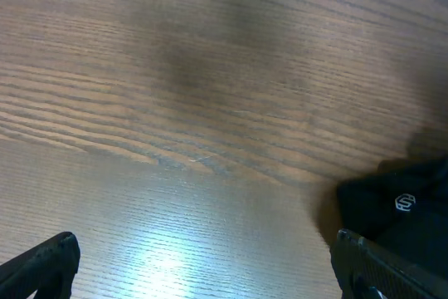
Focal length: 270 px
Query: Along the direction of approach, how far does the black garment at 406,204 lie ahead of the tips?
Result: around 15.0 cm
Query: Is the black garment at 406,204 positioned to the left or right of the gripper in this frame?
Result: right
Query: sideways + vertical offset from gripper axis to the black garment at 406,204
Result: right: 20.5 cm and down: 9.8 cm
